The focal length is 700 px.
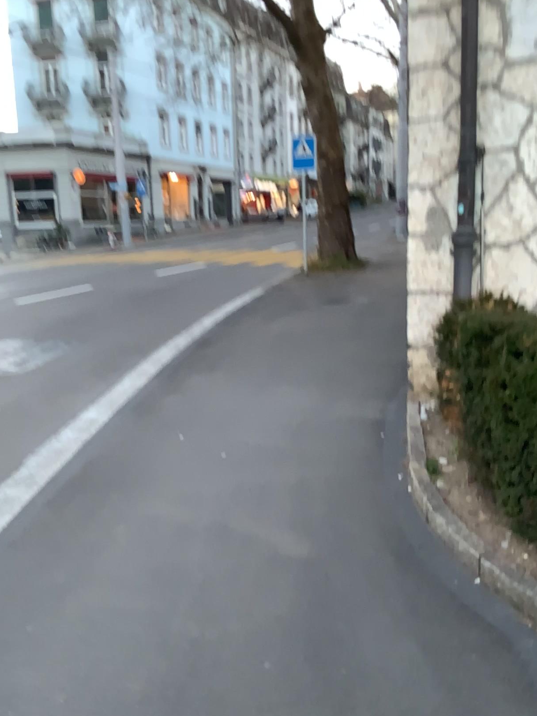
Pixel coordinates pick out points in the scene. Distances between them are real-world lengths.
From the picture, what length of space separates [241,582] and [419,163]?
301cm

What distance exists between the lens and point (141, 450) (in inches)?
168

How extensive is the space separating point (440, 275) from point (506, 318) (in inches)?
59.6

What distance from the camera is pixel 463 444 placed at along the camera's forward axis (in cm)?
351

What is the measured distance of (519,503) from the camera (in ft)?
9.09

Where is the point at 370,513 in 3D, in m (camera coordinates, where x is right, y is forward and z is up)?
(0.47, 3.28, -0.72)

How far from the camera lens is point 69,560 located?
3.06 metres

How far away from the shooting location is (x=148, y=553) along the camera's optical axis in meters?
3.06

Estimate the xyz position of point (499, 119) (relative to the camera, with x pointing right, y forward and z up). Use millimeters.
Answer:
(1450, 4388, 1495)

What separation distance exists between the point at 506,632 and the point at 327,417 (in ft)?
7.79

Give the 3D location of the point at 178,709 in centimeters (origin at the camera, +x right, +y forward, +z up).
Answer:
(-27, 211, -105)

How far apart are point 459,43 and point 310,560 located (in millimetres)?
3271

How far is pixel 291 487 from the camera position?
143 inches

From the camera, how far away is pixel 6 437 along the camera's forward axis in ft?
16.1

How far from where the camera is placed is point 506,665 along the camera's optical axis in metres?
2.19

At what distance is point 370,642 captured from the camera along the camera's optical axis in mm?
2339

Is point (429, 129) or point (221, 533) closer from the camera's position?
point (221, 533)

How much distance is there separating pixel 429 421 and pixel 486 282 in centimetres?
111

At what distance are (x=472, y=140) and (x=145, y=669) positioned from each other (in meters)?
3.59
